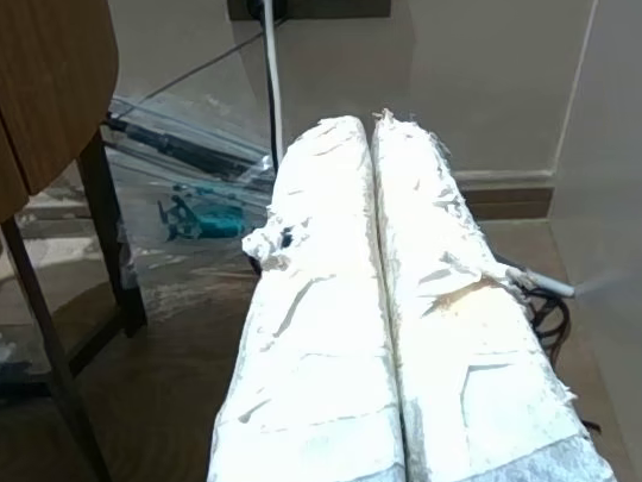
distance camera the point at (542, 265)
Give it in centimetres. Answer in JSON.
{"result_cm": 99.0}
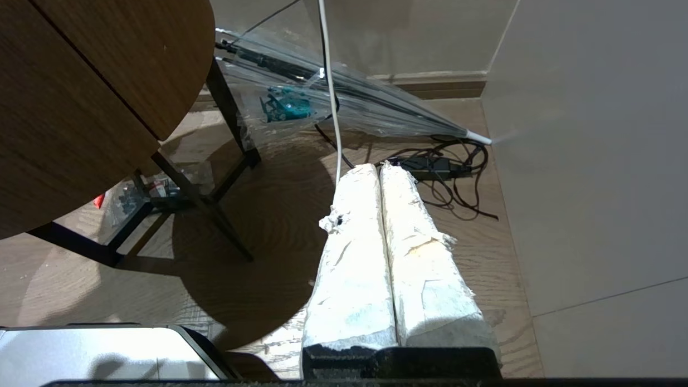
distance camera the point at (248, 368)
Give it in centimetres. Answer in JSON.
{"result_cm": 62.8}
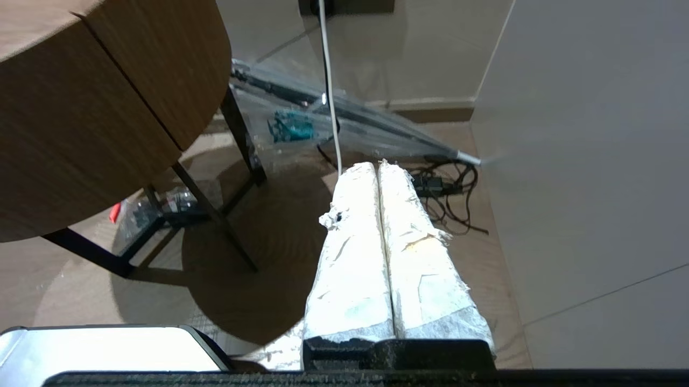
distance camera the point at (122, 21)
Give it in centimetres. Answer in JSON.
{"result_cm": 24.8}
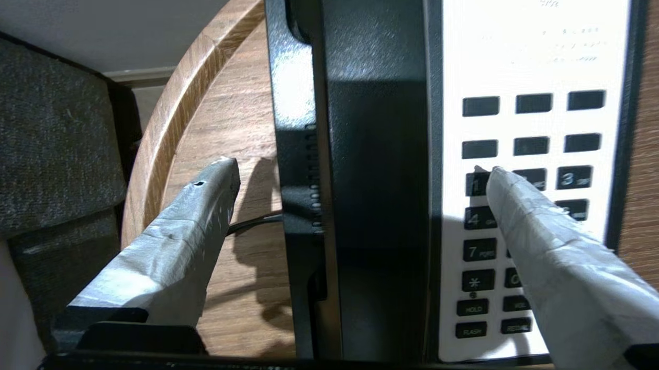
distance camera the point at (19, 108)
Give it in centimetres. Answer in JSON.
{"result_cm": 44.6}
